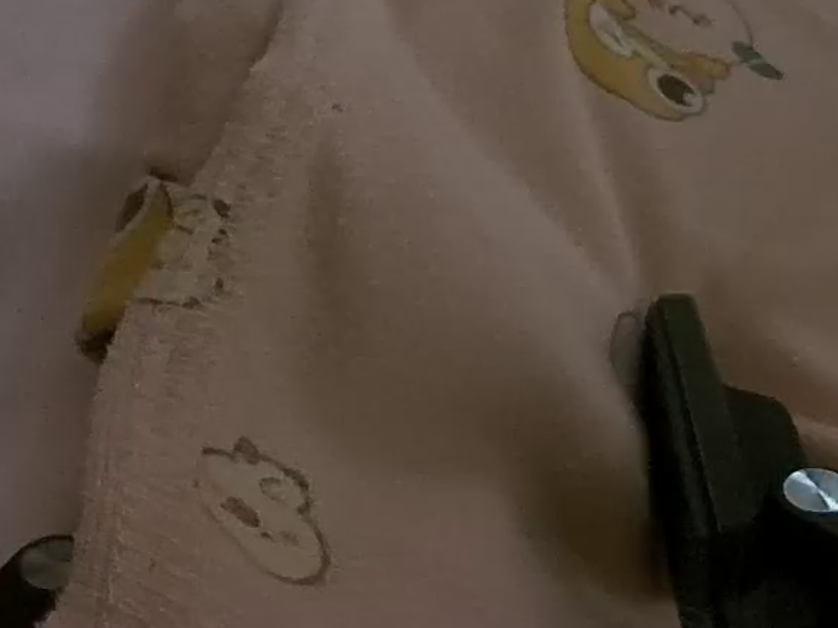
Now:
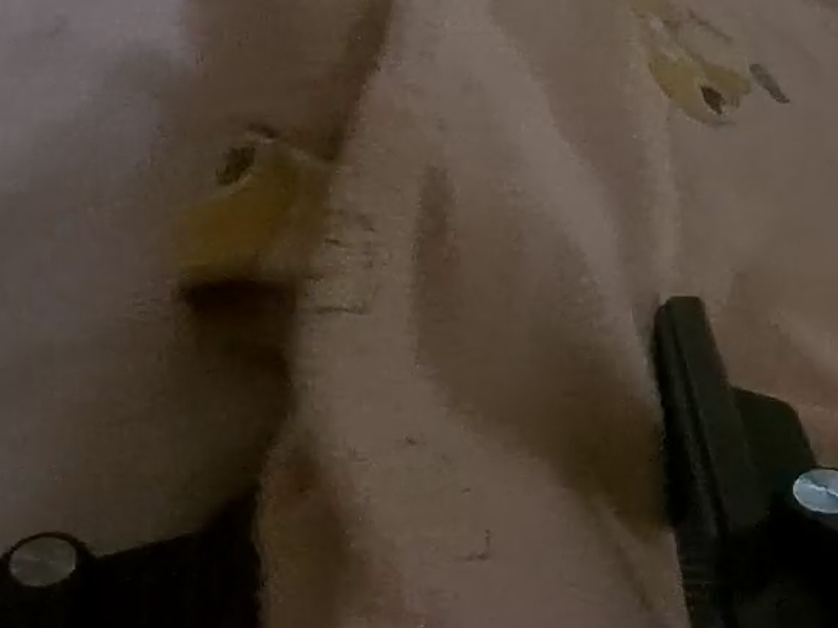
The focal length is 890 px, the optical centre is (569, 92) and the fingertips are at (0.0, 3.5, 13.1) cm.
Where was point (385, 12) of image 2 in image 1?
[262, 53]
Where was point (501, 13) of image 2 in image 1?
[401, 37]
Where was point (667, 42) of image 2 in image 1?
[617, 37]
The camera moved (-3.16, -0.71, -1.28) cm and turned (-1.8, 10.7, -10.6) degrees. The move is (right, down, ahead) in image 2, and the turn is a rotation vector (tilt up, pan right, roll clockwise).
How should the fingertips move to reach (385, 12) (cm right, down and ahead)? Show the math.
Same point in image 1: (262, 53)
Lens distortion: small
Corrected for the turn = (262, 53) rotated by (1.8, -10.7, 10.6) degrees = (77, -57)
Parallax in x = 77 − 385 = -308 px
Pixels from centre = 77 − 569 = -492 px
Depth = (focal length × move right − pixels from centre × move ahead) / parallax = (890 × (-3.16) − (-492) × (-1.28)) / (-308) = (-2812.4 − 629.76) / (-308) = -3442.16 / (-308) = 11.2 cm
Right of the camera = (x − centre x) × depth / focal length = (385 − 569) × 11.2 / 890 = -2.3 cm
Down from the camera = (y − centre y) × depth / focal length = (12 − 92) × 11.2 / 890 = -1.0 cm
From the fingertips = (right, down, depth) − fingertips = (-2.3, -1.0, 11.2) − (0.0, 3.5, 13.1) = (-2.3, -4.5, -1.9) cm
Would the fingertips close on that exact spot? no
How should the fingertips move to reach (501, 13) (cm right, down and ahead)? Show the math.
Same point in image 1: (401, 37)
Lens distortion: small
Corrected for the turn = (401, 37) rotated by (1.8, -10.7, 10.6) degrees = (237, -42)
Parallax in x = 237 − 501 = -264 px
Pixels from centre = 237 − 569 = -332 px
Depth = (focal length × move right − pixels from centre × move ahead) / parallax = (890 × (-3.16) − (-332) × (-1.28)) / (-264) = (-2812.4 − 424.96) / (-264) = -3237.36 / (-264) = 12.3 cm
Right of the camera = (x − centre x) × depth / focal length = (501 − 569) × 12.3 / 890 = -0.9 cm
Down from the camera = (y − centre y) × depth / focal length = (13 − 92) × 12.3 / 890 = -1.1 cm
From the fingertips = (right, down, depth) − fingertips = (-0.9, -1.1, 12.3) − (0.0, 3.5, 13.1) = (-0.9, -4.6, -0.8) cm
Would the fingertips close on that exact spot? no
